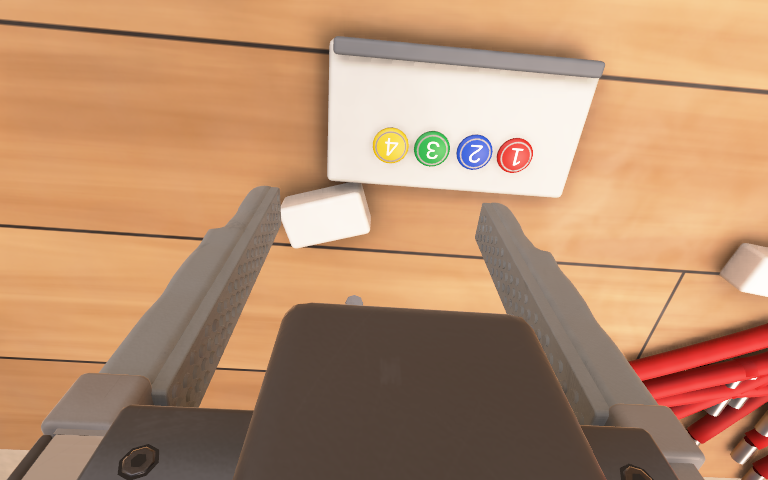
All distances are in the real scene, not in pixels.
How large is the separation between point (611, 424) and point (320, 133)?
7.97 inches

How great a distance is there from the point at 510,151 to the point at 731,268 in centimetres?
18.7

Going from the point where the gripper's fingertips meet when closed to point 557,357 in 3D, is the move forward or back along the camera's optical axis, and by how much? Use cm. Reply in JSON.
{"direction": "back", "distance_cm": 7.2}

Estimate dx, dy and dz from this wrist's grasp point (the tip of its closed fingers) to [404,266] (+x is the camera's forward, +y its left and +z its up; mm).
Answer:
(115, -16, -29)

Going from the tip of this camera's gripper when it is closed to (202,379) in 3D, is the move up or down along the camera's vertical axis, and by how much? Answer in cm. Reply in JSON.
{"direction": "down", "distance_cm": 4.3}

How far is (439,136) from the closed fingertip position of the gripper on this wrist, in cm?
7.7

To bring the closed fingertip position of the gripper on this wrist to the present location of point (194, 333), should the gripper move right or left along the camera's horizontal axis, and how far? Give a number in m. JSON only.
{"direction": "left", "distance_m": 0.040}

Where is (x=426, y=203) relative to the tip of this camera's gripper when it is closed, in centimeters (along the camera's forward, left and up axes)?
(9.1, -2.8, 1.2)

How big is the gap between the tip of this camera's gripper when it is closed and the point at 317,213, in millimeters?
79

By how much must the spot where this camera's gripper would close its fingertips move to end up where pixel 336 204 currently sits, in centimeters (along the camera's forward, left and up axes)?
(6.7, 2.6, 0.9)

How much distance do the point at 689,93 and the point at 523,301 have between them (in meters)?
0.20

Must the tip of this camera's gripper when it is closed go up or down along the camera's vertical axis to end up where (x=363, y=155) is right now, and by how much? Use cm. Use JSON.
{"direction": "up", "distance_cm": 3.6}

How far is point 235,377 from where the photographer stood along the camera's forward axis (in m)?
0.33

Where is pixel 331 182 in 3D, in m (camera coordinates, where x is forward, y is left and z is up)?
(0.252, 0.032, 0.035)

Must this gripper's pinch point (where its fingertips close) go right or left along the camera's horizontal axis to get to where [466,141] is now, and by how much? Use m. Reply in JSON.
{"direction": "right", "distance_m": 0.046}

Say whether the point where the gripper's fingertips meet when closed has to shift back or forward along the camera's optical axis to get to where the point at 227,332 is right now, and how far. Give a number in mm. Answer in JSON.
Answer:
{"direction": "back", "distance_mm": 60}

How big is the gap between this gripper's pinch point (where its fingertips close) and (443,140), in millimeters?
77

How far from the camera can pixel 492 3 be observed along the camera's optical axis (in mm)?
206

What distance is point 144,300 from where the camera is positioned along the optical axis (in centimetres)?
29.5

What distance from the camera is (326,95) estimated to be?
227 millimetres
